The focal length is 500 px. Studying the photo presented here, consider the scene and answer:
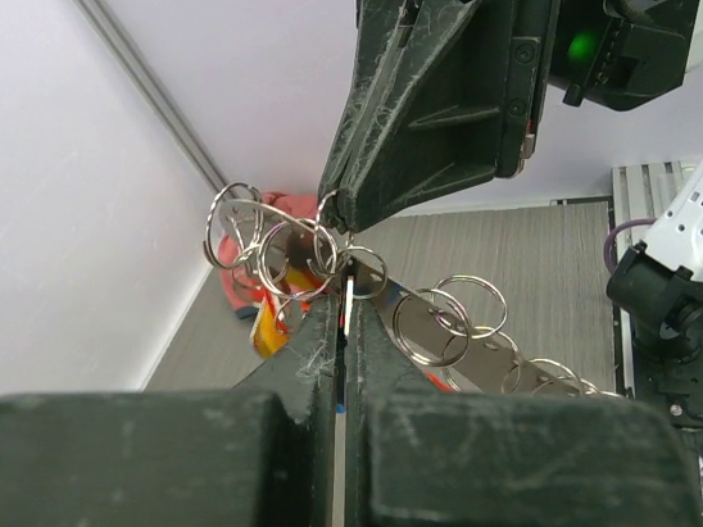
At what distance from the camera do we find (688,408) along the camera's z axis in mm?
513

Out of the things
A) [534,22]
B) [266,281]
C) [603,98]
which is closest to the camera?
[266,281]

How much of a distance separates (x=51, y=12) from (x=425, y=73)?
2.675 ft

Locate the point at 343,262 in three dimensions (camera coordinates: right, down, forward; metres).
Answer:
(-0.002, 0.000, 0.142)

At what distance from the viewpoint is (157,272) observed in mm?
903

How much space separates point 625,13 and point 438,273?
543 mm

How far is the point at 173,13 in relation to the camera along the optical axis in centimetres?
76.4

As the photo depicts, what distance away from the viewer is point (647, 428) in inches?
1.30

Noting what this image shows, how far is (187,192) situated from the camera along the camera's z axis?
973mm

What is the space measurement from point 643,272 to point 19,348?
0.778 metres

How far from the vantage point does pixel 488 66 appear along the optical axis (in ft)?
0.563

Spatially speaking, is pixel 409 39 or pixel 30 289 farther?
pixel 30 289

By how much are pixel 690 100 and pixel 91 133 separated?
87.6 centimetres

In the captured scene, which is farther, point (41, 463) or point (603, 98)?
point (603, 98)

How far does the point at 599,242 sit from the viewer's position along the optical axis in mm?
696

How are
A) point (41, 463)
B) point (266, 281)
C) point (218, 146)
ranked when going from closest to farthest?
1. point (41, 463)
2. point (266, 281)
3. point (218, 146)

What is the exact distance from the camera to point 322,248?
141 mm

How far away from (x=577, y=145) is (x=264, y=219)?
73.2 cm

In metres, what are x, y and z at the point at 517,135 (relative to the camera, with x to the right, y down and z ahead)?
(0.060, -0.047, 0.182)

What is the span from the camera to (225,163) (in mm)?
994

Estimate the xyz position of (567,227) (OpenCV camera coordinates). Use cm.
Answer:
(31.5, -5.3, 73.3)

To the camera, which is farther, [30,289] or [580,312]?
[30,289]

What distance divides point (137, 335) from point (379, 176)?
32.55 inches
